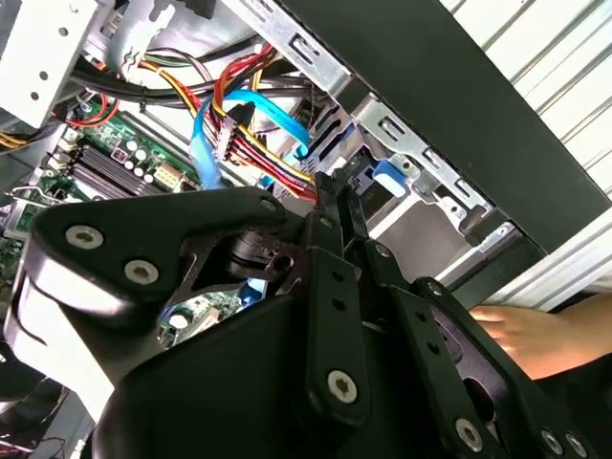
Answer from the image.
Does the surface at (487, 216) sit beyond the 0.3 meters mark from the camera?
No.

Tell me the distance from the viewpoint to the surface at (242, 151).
0.159 meters.

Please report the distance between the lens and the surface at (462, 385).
0.078 meters.

